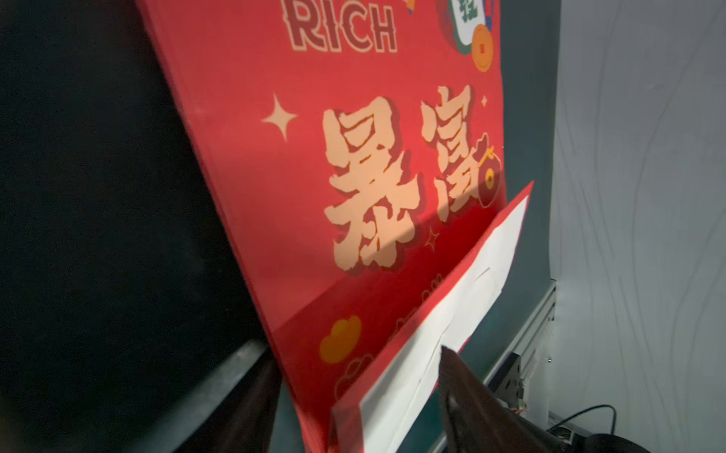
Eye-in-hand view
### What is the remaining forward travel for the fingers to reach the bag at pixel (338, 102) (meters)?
Looking down the gripper's axis, the fingertips are behind the bag at pixel (338, 102) by 0.04 meters.

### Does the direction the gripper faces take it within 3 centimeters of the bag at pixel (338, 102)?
no

